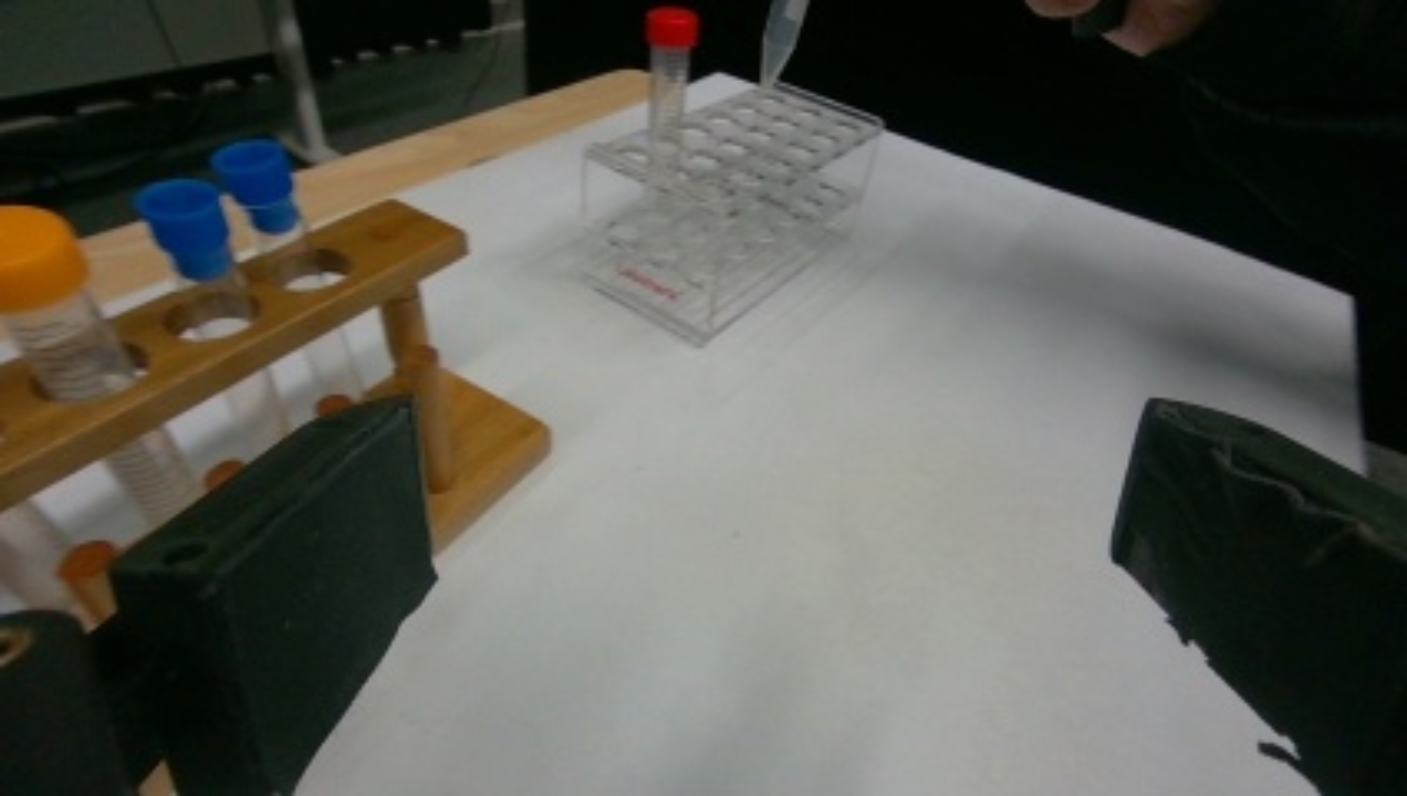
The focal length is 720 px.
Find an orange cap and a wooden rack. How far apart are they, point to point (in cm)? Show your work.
Orange cap: at (41, 257), depth ≈ 13.8 cm
Wooden rack: at (389, 243), depth ≈ 22.4 cm
Offset across the image ≈ 3.7 cm
Depth offset = 22.4 - 13.8 = 8.6 cm
Distance = √(offset across the image² + depth offset²) = √(3.7² + 8.6²) = 9.4 cm
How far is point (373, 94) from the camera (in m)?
2.054
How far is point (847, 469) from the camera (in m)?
0.295
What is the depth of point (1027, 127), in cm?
88.6
